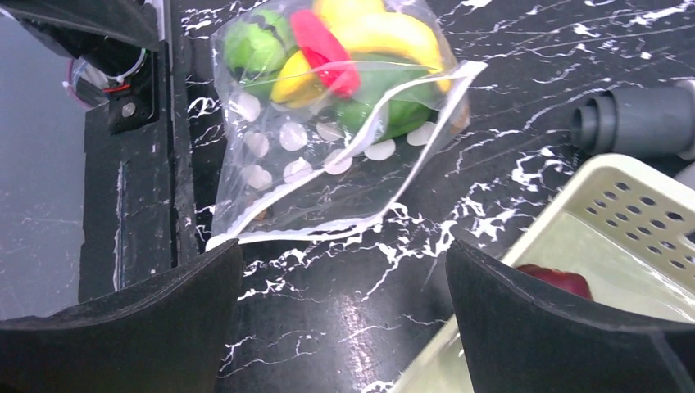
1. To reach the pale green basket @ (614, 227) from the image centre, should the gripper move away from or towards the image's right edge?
towards
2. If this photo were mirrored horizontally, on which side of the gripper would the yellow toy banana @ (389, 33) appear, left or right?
left
